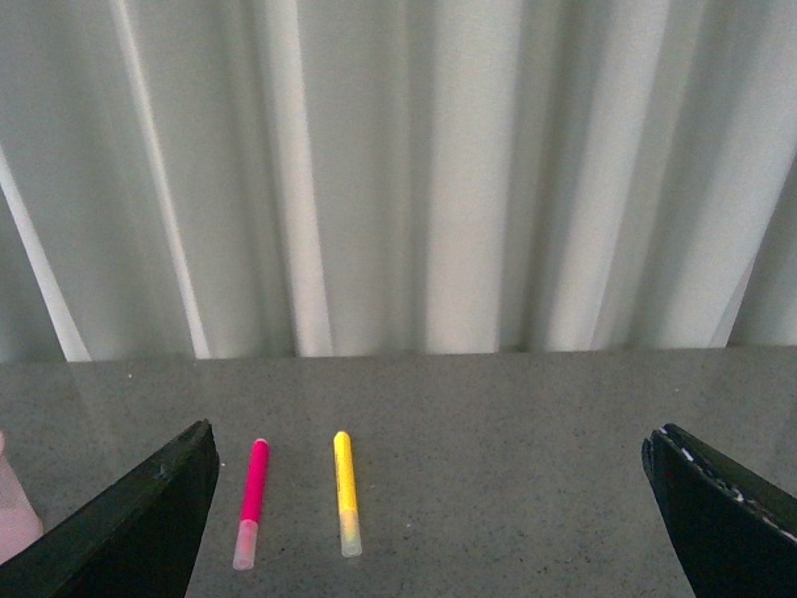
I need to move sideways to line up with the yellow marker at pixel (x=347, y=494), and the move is 3.8 centimeters to the left.
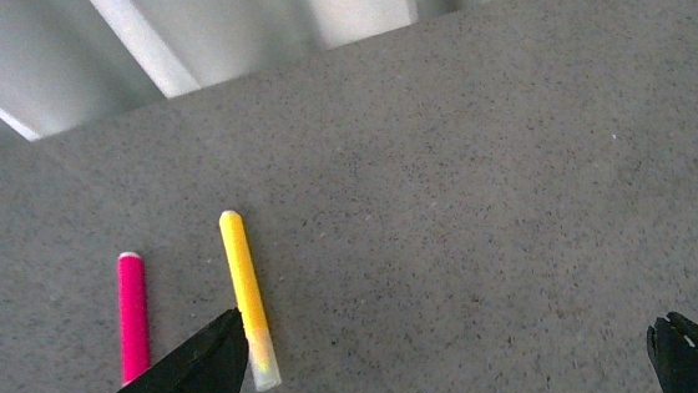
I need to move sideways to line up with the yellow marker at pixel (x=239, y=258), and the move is 12.1 centimeters to the left.
